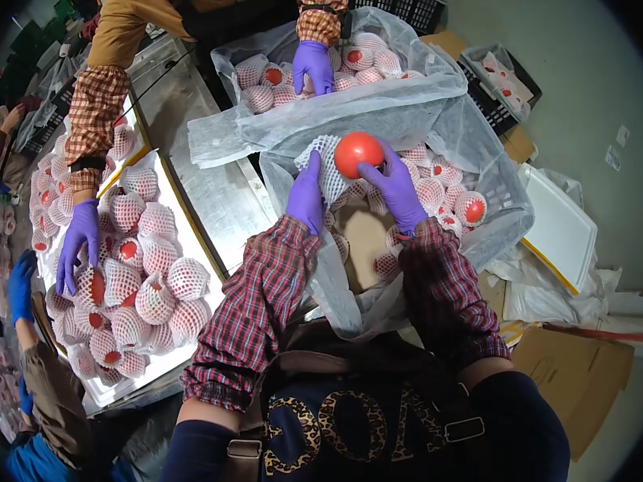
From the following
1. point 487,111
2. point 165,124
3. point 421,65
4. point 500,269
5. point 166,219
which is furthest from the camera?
point 500,269

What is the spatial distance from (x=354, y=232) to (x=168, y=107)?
2.167ft

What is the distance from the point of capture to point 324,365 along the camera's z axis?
0.236 meters

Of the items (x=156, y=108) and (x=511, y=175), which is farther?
(x=156, y=108)

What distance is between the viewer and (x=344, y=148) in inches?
12.65

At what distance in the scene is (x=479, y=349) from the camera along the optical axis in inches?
9.41

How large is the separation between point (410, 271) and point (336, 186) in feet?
0.573

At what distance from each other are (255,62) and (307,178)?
16.02 inches

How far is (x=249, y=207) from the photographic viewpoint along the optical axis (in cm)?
51.1

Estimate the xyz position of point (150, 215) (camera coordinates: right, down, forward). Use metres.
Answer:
(-0.328, -0.050, 0.392)

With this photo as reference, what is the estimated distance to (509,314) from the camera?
52.31 inches

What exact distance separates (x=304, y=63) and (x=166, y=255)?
1.510 feet

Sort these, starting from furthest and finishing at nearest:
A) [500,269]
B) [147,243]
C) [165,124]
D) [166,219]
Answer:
[500,269] > [165,124] > [166,219] > [147,243]

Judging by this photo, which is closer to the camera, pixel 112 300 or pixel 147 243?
pixel 112 300

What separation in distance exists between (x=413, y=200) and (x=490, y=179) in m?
0.319

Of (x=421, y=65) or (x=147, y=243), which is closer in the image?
(x=147, y=243)

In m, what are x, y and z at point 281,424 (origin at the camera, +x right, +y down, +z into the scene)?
(-0.035, 0.163, 0.174)

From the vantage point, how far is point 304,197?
1.039 ft

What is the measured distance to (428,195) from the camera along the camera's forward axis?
21.73 inches

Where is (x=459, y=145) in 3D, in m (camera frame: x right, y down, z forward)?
(0.328, -0.228, 0.488)

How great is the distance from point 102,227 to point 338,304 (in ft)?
1.633

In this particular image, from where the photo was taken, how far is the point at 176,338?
362mm

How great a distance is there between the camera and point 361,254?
63.4 centimetres
